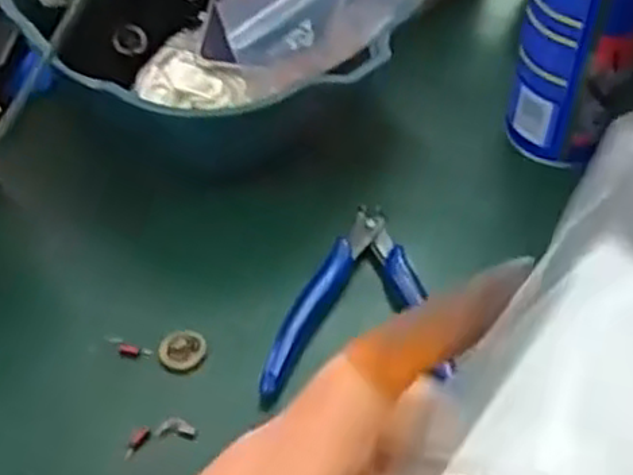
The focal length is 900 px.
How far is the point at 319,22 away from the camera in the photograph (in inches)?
17.49

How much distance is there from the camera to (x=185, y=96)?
49.6cm

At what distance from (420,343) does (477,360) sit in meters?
0.024

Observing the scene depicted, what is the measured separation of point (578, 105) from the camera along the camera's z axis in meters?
0.474

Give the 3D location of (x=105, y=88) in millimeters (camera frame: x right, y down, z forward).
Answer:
(-102, -73, 437)

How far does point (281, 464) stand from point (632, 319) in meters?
0.100

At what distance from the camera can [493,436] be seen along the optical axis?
25.0 cm

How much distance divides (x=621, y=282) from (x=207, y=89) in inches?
12.18

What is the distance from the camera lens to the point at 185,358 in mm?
425

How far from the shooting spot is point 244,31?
0.406 m

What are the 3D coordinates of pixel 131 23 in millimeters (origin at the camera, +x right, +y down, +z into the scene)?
(-108, -126, 527)

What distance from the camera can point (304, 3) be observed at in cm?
42.4

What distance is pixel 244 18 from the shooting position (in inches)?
15.87

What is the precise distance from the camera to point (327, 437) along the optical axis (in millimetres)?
239

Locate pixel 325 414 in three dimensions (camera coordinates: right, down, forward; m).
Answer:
(0.003, 0.046, 0.240)

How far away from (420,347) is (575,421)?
0.047 metres
